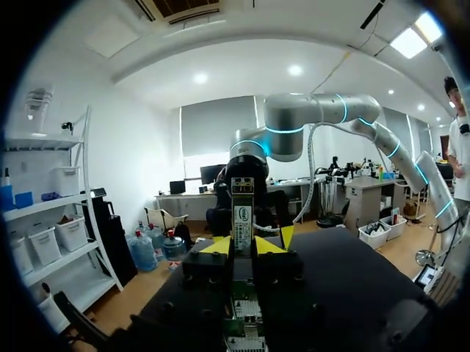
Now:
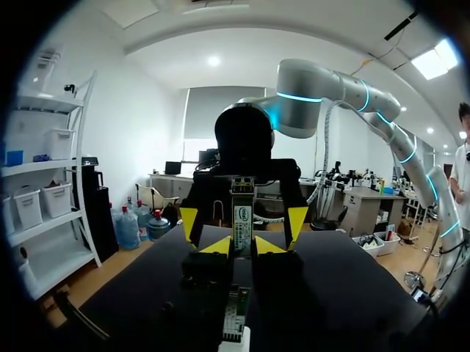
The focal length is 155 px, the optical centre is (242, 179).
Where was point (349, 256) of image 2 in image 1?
[348, 250]
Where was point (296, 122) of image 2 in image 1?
[284, 149]
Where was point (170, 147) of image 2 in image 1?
[171, 167]
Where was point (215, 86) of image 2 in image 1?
[205, 102]
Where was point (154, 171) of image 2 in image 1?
[160, 193]
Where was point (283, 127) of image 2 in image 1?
[274, 155]
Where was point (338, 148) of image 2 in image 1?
[334, 143]
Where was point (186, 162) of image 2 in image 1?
[189, 179]
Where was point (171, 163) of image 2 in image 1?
[175, 182]
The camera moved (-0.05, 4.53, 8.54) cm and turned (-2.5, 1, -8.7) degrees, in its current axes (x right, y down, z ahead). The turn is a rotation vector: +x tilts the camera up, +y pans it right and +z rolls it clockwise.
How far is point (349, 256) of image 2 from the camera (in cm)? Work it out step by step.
Match in image 1: (348, 250)
Lens distortion: too large to triangulate
Depth by eye ~ 34.8 cm
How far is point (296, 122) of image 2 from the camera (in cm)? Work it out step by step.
Match in image 1: (284, 149)
Lens distortion: too large to triangulate
Depth by eye ~ 28.4 cm
